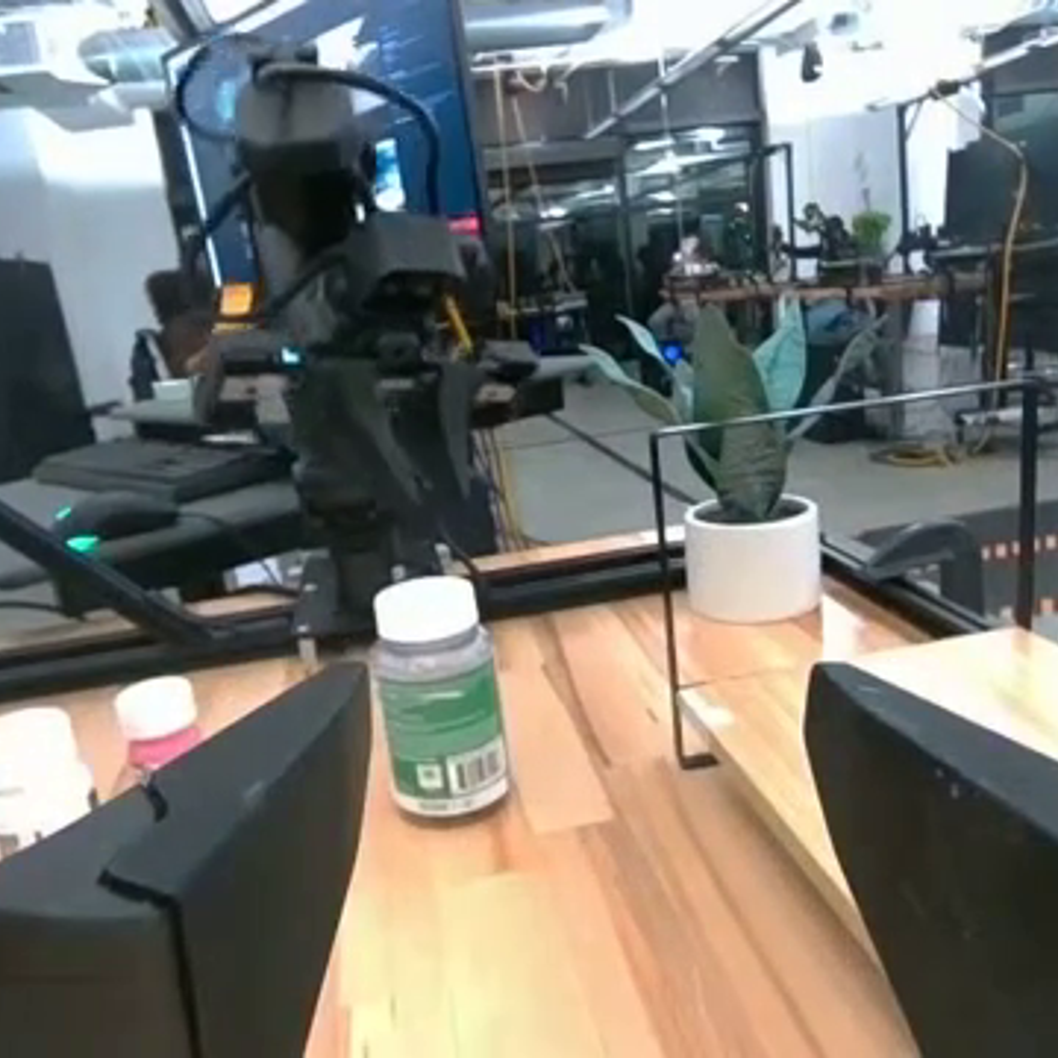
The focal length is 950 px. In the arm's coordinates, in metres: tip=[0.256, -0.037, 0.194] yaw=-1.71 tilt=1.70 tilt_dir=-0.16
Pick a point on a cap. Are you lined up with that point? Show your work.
Cap: pixel (421, 606)
Spot straight below the gripper: below the picture
Offset right in the picture ≈ -0.065 m
Offset up in the picture ≈ 0.339 m
Picture right, in the arm's axes = (cos(yaw), sin(yaw)) = (cos(-1.71), sin(-1.71)) = (-0.139, -0.990)
Picture up, in the arm's axes = (-sin(yaw), cos(yaw)) = (0.990, -0.139)
Move = offset right · picture right + offset up · picture up = -0.065 · (-0.139, -0.990) + 0.339 · (0.990, -0.139) = (0.345, 0.017) m
Target = tip + move = (0.256, -0.037) + (0.345, 0.017) = (0.601, -0.020) m
Length of the move = √(0.345² + 0.017²) = 0.345 m
Lined up (within 0.02 m)? 0.345 ≥ 0.02, so no
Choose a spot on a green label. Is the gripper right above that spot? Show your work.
Green label: pixel (442, 715)
Spot straight below the gripper: below the picture
Offset right in the picture ≈ -0.060 m
Offset up in the picture ≈ 0.325 m
Picture right, in the arm's axes = (cos(yaw), sin(yaw)) = (cos(-1.71), sin(-1.71)) = (-0.139, -0.990)
Picture up, in the arm's axes = (-sin(yaw), cos(yaw)) = (0.990, -0.139)
Move = offset right · picture right + offset up · picture up = -0.060 · (-0.139, -0.990) + 0.325 · (0.990, -0.139) = (0.330, 0.014) m
Target = tip + move = (0.256, -0.037) + (0.330, 0.014) = (0.586, -0.023) m
Length of the move = √(0.330² + 0.014²) = 0.330 m
Lined up (within 0.02 m)? 0.330 ≥ 0.02, so no
